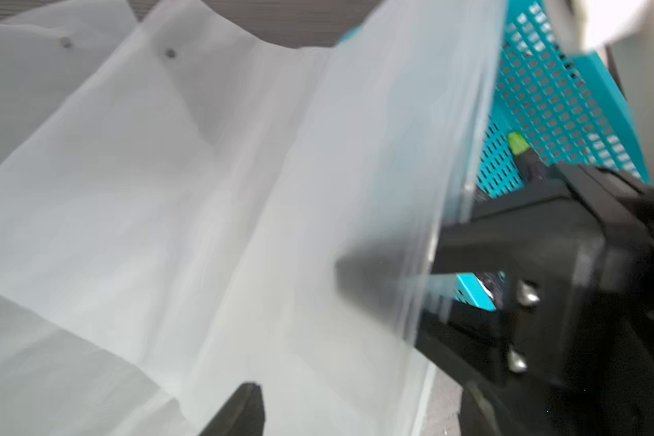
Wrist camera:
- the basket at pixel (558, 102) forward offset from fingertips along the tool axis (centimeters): 31
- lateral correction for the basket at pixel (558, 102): right
